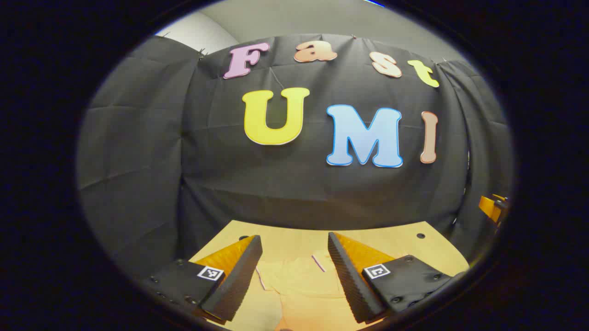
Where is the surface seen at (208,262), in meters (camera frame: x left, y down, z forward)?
(0.062, 0.075, 0.071)

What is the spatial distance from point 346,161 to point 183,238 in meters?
1.192

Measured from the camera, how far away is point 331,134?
0.655 meters

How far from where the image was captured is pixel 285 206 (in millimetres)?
707

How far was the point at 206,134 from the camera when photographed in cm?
71.7

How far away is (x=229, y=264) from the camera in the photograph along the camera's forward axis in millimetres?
74

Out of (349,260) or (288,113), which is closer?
(349,260)

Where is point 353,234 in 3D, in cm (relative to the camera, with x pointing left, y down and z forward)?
(-29.0, 36.6, 63.2)

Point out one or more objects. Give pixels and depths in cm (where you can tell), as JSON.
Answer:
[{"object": "shirt", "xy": [299, 294]}, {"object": "bench", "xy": [395, 239], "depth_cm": 52.6}]

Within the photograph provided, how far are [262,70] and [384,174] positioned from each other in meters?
0.926

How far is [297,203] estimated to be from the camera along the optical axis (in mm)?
699

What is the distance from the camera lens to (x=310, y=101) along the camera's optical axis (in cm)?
64.9

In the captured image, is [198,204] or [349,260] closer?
[349,260]

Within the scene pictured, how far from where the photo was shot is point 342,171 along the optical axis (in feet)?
2.172

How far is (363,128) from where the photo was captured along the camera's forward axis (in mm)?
623

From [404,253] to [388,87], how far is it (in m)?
0.969

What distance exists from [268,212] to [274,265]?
332 mm
